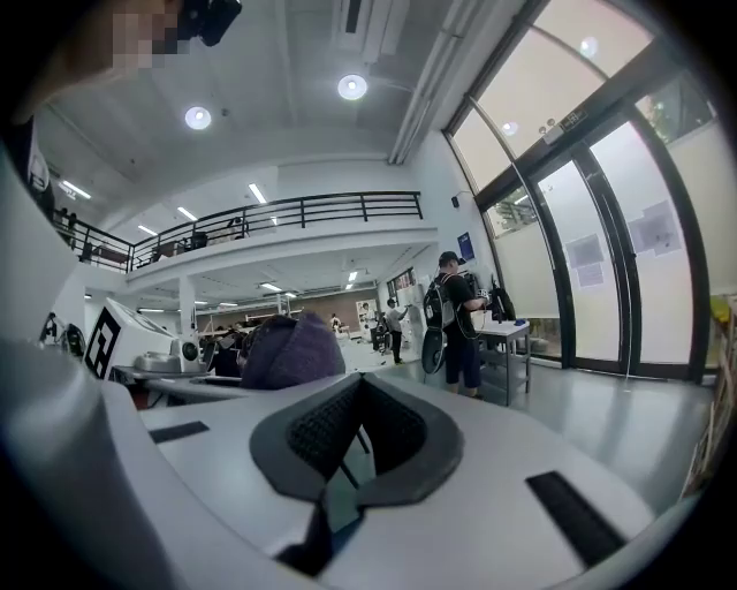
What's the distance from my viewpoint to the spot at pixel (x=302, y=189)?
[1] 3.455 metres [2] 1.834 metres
[1]

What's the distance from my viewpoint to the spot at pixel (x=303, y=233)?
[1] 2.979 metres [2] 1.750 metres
[1]

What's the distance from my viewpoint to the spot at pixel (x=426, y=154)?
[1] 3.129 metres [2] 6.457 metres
[1]

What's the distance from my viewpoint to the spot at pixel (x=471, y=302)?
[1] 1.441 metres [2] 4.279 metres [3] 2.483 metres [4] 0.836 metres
[1]

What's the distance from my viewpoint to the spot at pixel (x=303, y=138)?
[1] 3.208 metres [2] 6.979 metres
[1]

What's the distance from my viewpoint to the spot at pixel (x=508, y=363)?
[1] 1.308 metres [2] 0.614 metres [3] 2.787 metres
[1]

